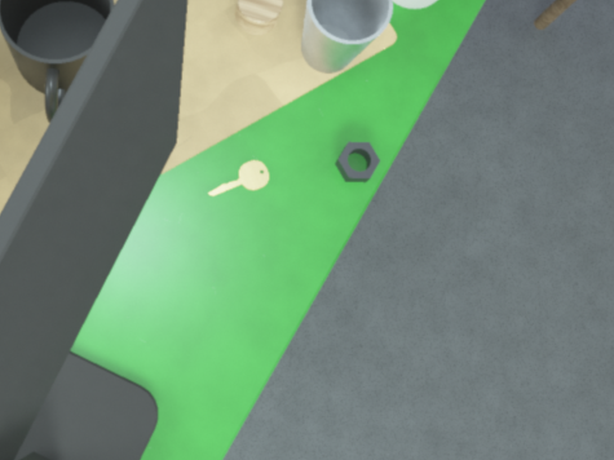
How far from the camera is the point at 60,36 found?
0.764 m

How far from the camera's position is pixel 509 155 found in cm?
182.9

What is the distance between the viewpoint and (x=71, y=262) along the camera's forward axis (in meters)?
0.448

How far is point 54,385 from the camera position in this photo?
71.4cm

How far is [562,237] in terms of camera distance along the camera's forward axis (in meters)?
1.819

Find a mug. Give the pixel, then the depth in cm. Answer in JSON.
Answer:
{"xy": [52, 20], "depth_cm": 76.5}
